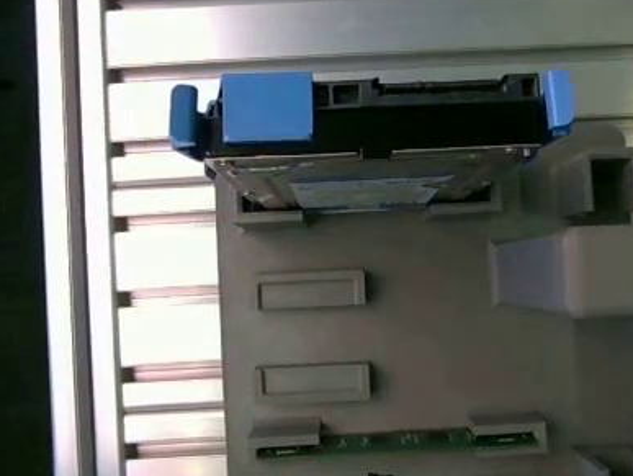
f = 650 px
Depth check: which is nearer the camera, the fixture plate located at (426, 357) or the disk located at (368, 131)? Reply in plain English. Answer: Of the fixture plate located at (426, 357) and the disk located at (368, 131), the shallower in depth is the disk.
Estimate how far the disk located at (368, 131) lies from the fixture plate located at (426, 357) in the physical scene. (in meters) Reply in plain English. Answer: The distance of the fixture plate located at (426, 357) from the disk located at (368, 131) is about 0.174 m.
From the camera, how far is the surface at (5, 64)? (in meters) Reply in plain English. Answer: Along the camera's viewing axis, the surface at (5, 64) is 1.204 m out.
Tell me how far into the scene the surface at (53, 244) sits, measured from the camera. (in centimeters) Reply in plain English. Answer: Seen from the camera, the surface at (53, 244) lies at a depth of 34.7 cm.
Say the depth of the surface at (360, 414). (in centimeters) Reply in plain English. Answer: In camera coordinates, the surface at (360, 414) has a depth of 33.0 cm.
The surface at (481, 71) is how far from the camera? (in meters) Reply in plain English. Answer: The depth of the surface at (481, 71) is 0.345 m.
